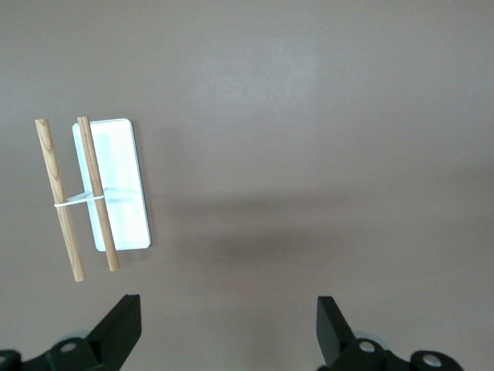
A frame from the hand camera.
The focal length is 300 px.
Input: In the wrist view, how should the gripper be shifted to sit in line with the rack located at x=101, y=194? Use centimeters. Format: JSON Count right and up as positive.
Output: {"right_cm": -21.3, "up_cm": 2.9}
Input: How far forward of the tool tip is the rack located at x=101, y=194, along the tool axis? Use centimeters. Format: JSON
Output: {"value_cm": 28.8}
